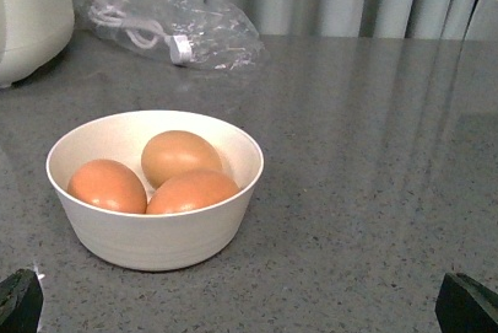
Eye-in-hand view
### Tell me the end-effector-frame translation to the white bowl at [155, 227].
2.5 centimetres left, 6.3 centimetres down, 10.6 centimetres forward

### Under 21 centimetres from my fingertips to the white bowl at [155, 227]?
yes

